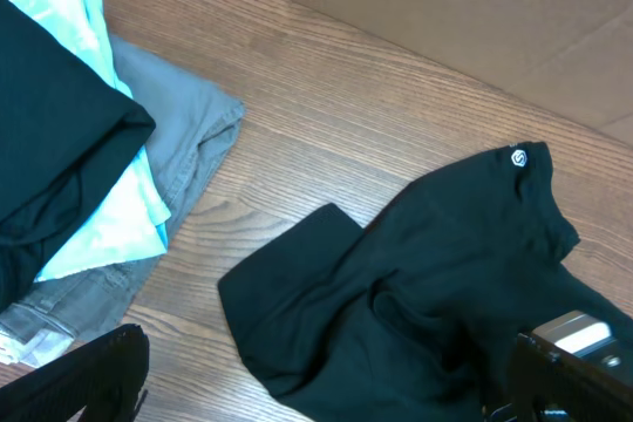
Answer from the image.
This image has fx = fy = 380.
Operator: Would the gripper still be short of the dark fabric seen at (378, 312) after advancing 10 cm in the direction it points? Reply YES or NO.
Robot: YES
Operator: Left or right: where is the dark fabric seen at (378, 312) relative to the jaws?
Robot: Right
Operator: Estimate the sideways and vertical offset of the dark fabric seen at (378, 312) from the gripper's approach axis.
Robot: Right by 4.8 cm and down by 19.1 cm
